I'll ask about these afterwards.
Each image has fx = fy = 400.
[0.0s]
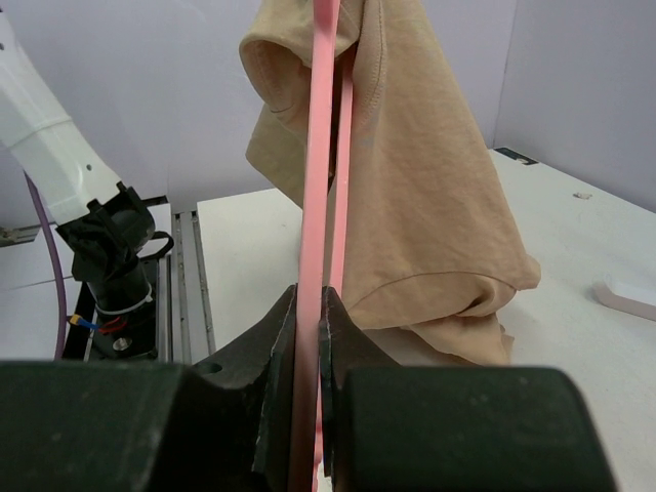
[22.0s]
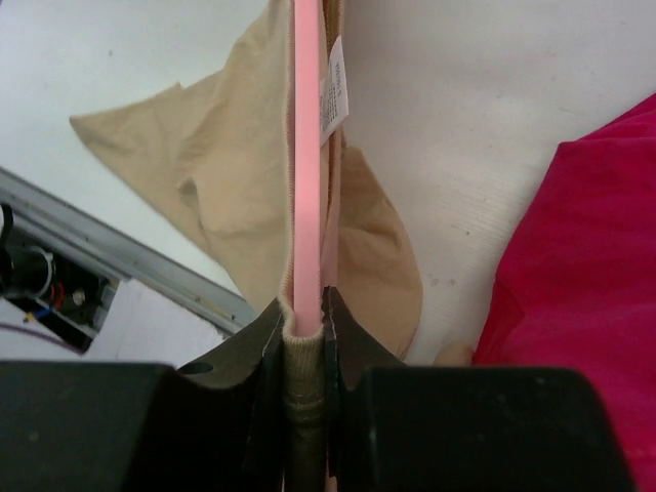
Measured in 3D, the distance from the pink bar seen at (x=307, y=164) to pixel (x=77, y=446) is 3.4 inches.
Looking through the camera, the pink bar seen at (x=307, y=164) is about 4.2 inches away.
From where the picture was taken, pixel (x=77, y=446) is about 1.2 inches away.
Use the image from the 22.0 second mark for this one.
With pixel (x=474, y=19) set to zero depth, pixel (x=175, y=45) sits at 4.4 inches.
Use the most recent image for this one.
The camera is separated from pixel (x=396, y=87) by 16.0 inches.
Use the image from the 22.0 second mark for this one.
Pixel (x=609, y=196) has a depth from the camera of 9.6 inches.
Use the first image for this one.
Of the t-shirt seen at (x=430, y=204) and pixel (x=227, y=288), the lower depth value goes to the t-shirt seen at (x=430, y=204).
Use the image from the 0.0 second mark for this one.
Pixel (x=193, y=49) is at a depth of 26.0 inches.
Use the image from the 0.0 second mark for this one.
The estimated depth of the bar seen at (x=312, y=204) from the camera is 4.7 inches.
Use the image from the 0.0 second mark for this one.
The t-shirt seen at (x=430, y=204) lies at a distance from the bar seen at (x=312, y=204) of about 8.7 inches.
